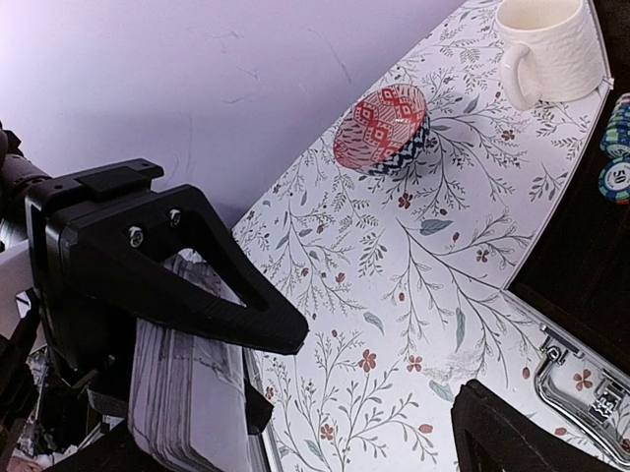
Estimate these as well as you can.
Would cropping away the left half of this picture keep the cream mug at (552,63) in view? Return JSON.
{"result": "yes"}

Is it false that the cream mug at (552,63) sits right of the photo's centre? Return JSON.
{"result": "no"}

